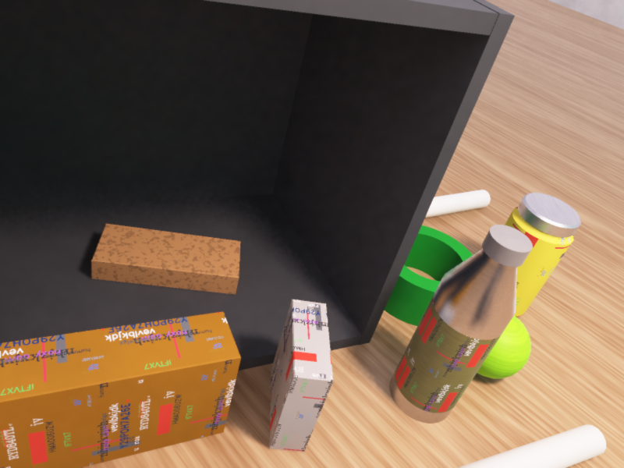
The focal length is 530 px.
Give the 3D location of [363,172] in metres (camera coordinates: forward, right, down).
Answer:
(0.456, 0.045, -0.053)

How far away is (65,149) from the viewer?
493 mm

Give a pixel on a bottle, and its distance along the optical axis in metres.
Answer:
(460, 327), 0.375 metres

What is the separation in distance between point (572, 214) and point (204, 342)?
38.4 cm

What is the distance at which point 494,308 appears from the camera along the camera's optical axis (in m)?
0.36

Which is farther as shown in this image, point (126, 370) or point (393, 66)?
point (393, 66)

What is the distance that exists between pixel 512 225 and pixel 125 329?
38.1 cm

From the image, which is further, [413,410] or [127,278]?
[127,278]

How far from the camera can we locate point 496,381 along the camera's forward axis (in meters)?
0.49

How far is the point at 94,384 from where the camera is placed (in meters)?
0.30

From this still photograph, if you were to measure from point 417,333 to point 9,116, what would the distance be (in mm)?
391

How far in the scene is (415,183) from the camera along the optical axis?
0.40 metres

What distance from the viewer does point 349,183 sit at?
18.86 inches

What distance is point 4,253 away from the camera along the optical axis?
1.508 feet

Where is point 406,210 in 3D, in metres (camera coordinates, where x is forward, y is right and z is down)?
(0.408, 0.074, -0.018)

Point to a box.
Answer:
(299,376)

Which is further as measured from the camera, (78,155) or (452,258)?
(452,258)

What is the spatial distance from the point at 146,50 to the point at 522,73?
1212mm

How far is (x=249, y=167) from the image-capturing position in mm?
595
